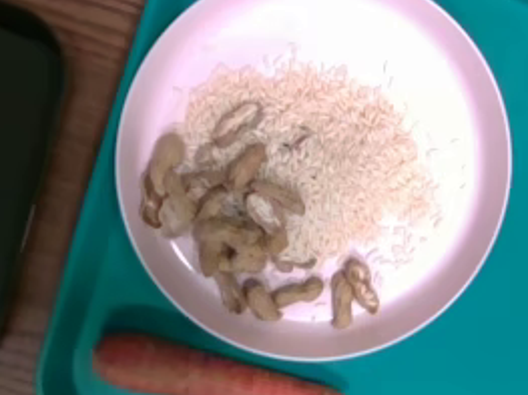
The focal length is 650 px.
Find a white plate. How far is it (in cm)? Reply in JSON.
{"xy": [328, 15], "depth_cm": 30.7}
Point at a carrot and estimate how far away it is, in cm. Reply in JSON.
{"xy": [145, 365], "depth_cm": 30.5}
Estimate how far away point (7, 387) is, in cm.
32.5
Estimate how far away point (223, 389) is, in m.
0.314
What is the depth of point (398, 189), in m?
0.324
